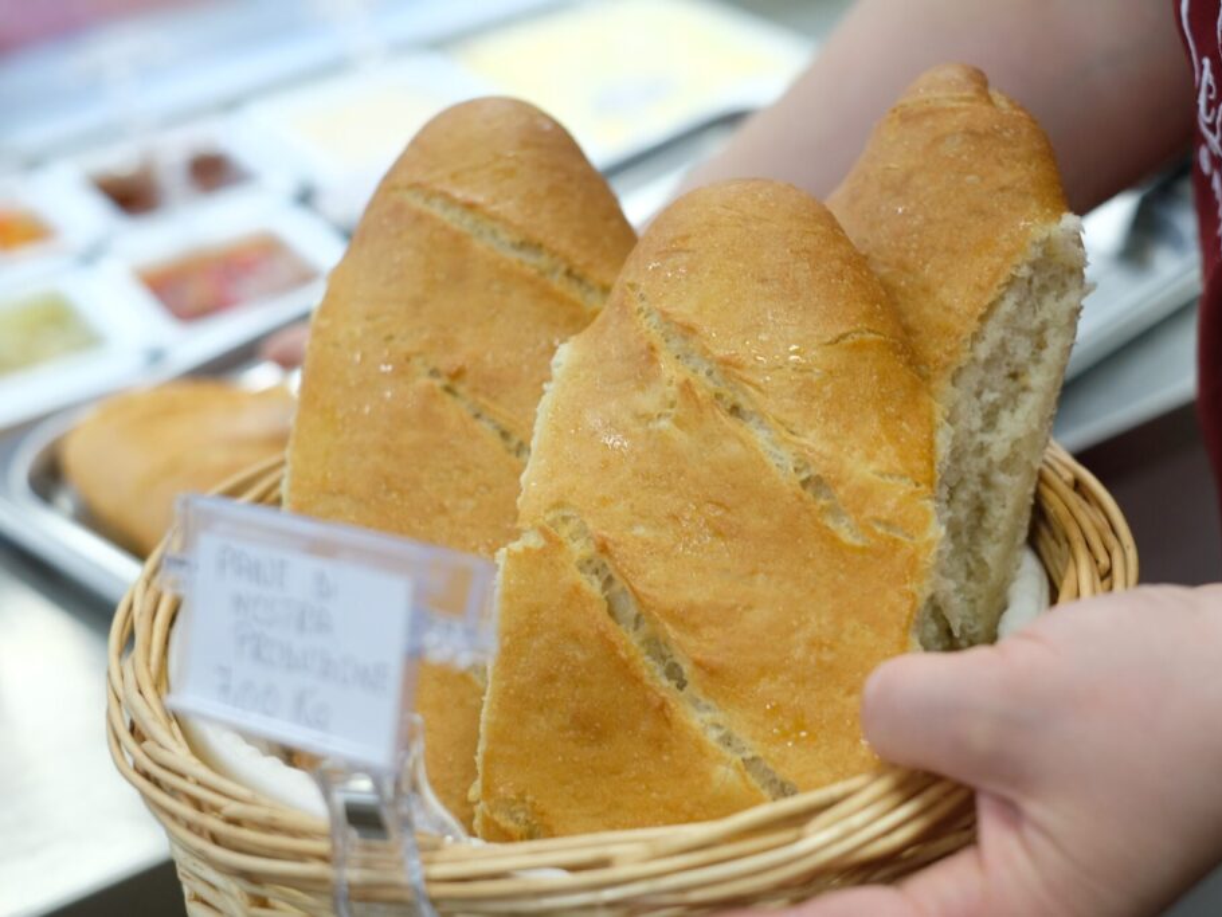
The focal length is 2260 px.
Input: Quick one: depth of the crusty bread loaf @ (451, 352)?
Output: 776 mm.
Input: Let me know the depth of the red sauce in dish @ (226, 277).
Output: 1388 mm.
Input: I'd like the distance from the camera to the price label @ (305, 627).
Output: 594 mm.
